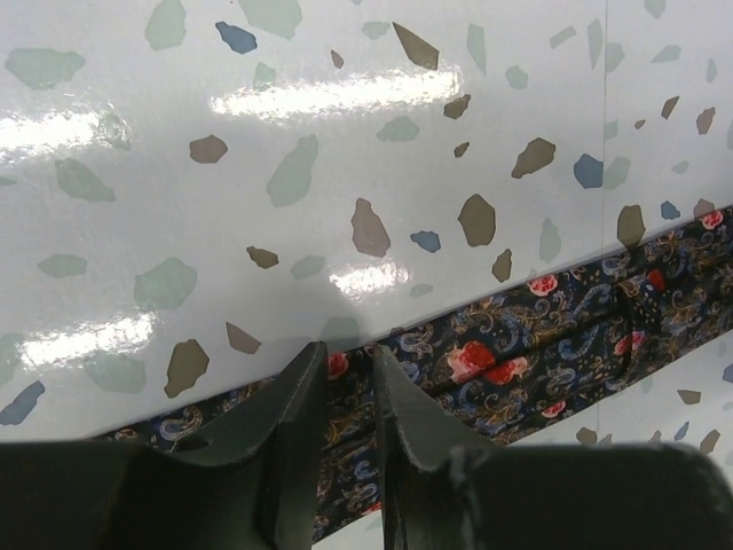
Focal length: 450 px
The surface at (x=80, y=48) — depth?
Estimated at 0.114 m.

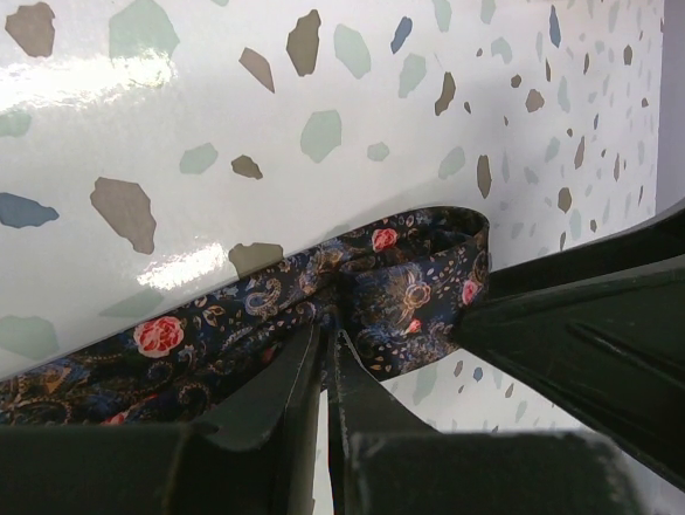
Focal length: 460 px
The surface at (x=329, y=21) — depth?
Estimated at 0.145 m.

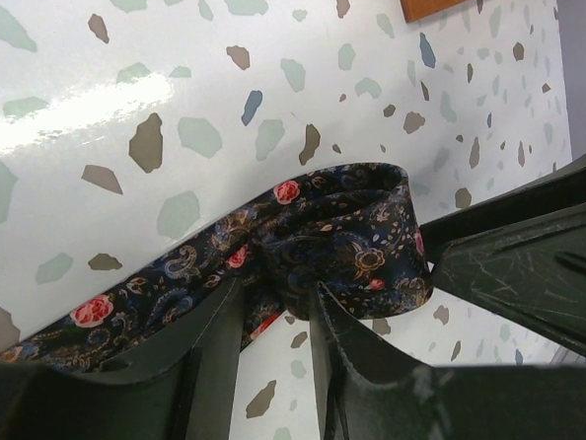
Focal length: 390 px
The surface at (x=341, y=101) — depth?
Estimated at 0.190 m.

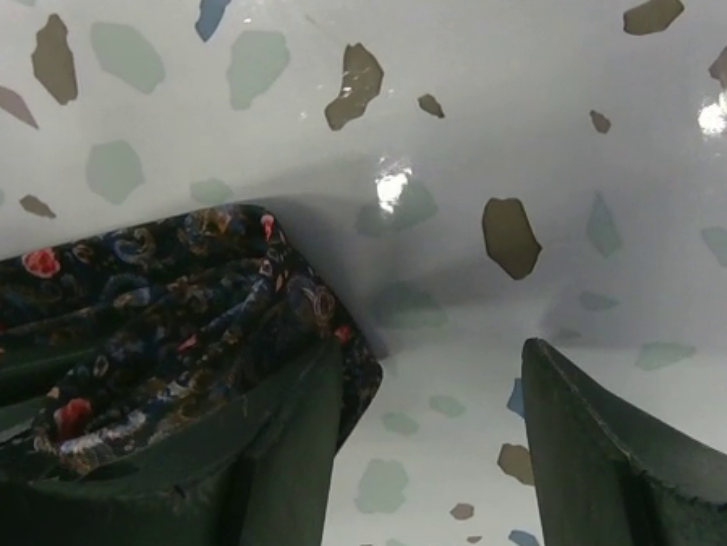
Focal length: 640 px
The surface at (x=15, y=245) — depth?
Estimated at 0.193 m.

